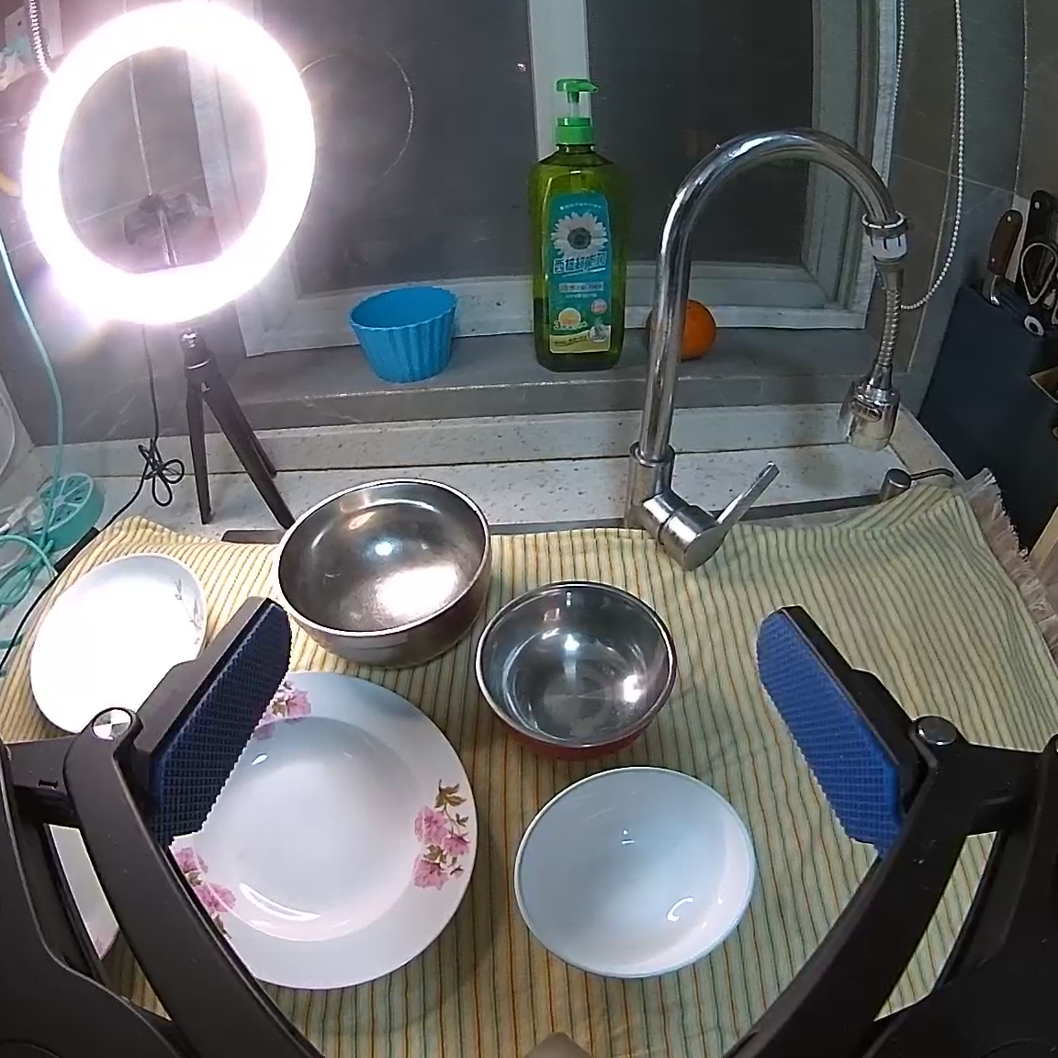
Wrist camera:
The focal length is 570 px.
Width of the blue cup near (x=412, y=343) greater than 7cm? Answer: Yes.
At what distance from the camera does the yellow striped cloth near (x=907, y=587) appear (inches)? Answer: Roughly 14.2in.
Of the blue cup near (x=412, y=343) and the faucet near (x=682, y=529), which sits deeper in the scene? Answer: The blue cup.
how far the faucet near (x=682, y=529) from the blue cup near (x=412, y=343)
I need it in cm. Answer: Roughly 30.2cm.
